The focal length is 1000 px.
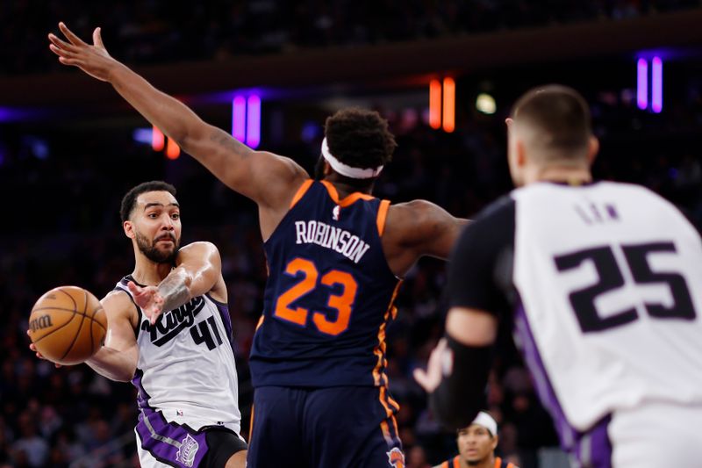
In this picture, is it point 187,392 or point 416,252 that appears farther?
point 187,392

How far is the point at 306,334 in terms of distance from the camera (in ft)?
14.7

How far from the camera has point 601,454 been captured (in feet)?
9.64

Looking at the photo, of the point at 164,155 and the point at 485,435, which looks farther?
the point at 164,155

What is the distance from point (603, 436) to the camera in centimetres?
293

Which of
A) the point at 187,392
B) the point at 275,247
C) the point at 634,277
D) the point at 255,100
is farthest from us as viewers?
the point at 255,100

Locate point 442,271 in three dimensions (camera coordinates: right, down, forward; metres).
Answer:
(1.52, 0.62, 16.50)

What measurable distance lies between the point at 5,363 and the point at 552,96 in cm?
1632

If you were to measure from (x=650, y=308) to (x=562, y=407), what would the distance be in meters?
0.39

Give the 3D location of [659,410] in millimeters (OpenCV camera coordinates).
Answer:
(893, 511, 2891)

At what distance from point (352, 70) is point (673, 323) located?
61.8 ft

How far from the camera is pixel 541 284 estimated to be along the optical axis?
3.01 meters

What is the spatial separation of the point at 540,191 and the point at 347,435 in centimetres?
176

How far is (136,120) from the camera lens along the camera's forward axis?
28.3 metres

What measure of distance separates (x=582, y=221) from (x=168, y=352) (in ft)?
12.8

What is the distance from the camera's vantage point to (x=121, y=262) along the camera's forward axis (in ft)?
67.1

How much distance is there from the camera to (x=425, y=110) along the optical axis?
25.2 meters

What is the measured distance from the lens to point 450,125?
22.8 m

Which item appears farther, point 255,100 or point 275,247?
point 255,100

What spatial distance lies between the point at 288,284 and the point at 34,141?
86.6 ft

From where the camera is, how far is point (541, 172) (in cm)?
324

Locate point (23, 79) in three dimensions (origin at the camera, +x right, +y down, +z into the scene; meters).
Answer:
(-7.71, -3.63, 23.48)

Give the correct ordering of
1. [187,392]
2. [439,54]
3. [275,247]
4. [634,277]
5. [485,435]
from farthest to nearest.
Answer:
[439,54]
[485,435]
[187,392]
[275,247]
[634,277]
